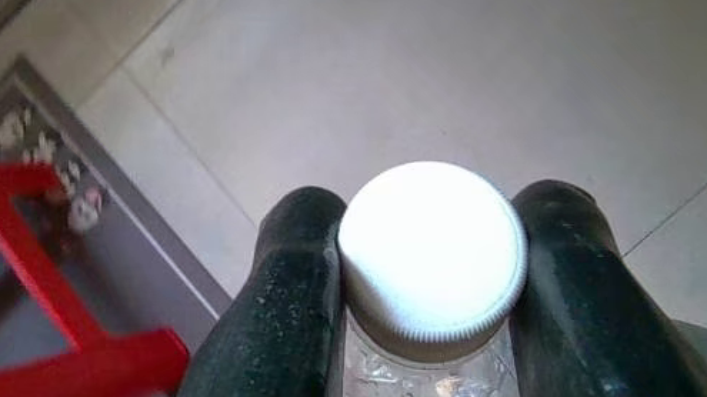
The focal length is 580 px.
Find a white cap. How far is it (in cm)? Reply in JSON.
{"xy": [432, 240], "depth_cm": 8.1}
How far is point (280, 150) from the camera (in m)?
0.717
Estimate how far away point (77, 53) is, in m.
0.773
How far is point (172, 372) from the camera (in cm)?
69.5
